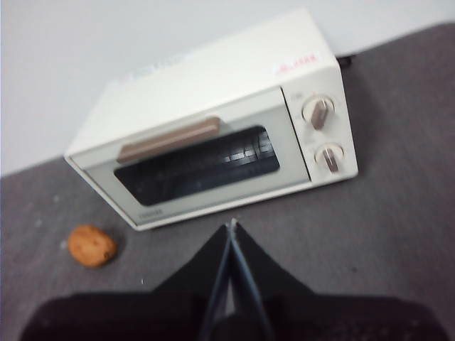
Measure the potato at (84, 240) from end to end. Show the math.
Actual size ≈ 7.9 cm
Edge pixels: (73, 229), (105, 261)
Size in pixels = √((105 - 73)² + (261 - 229)²) = 45 px
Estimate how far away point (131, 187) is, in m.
0.471
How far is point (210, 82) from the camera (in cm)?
41.7
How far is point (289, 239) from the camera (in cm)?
44.0
